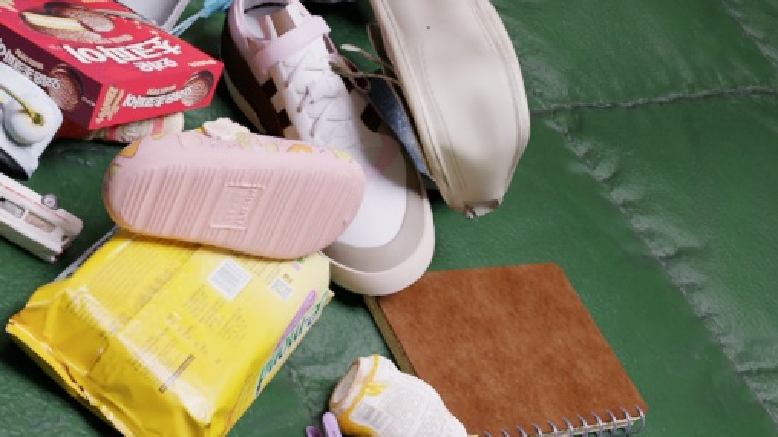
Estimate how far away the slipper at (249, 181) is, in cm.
96.6
